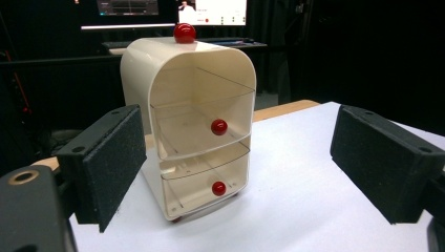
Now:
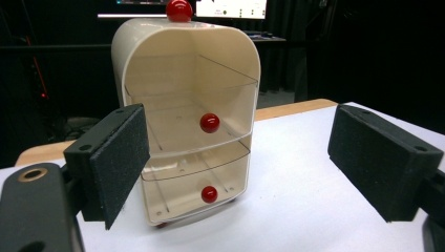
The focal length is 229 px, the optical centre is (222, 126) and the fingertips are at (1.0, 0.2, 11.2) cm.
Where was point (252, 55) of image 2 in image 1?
[249, 69]
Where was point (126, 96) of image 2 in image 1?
[149, 110]
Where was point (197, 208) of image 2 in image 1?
[207, 202]
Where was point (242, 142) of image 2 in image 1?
[243, 142]
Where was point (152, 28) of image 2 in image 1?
[168, 52]
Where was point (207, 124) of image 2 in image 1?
[217, 128]
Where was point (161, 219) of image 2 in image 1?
[178, 214]
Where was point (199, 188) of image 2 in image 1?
[210, 184]
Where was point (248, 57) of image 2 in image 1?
[245, 70]
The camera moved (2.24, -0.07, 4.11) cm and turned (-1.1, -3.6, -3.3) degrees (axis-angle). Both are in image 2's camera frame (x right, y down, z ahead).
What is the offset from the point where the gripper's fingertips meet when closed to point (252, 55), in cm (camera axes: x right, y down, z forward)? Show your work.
In image 1: (249, 69)
Lens distortion: small
Without the rotation = (249, 69) rotated by (1.1, 3.6, 3.3) degrees = (267, 66)
Shift in x = 267 - 252 = 15 px
Pixels from centre = 267 - 222 = 45 px
Depth = (focal length * move right - pixels from centre * move ahead) / shift = (229 * 2.24 - 45 * 4.11) / 15 = (512.96 - 184.95) / 15 = 328.01 / 15 = 21.9 cm
Right of the camera = (x - centre x) * depth / focal length = (252 - 222) * 21.9 / 229 = 2.9 cm
Down from the camera = (y - centre y) * depth / focal length = (55 - 126) * 21.9 / 229 = -6.8 cm
From the fingertips = (right, down, depth) - fingertips = (2.9, -6.8, 21.9) - (1.0, 0.2, 11.2) = (1.9, -7.0, 10.7) cm
Between the fingers? no
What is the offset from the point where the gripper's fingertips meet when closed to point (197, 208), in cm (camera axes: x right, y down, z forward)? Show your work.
In image 1: (207, 202)
Lens distortion: small
Without the rotation = (207, 202) rotated by (1.1, 3.6, 3.3) degrees = (217, 196)
Shift in x = 217 - 197 = 20 px
Pixels from centre = 217 - 222 = -5 px
Depth = (focal length * move right - pixels from centre * move ahead) / shift = (229 * 2.24 - (-5) * 4.11) / 20 = (512.96 - (-20.55)) / 20 = 533.51 / 20 = 26.7 cm
Right of the camera = (x - centre x) * depth / focal length = (197 - 222) * 26.7 / 229 = -2.9 cm
Down from the camera = (y - centre y) * depth / focal length = (208 - 126) * 26.7 / 229 = 9.6 cm
From the fingertips = (right, down, depth) - fingertips = (-2.9, 9.6, 26.7) - (1.0, 0.2, 11.2) = (-3.9, 9.4, 15.5) cm
Between the fingers? no
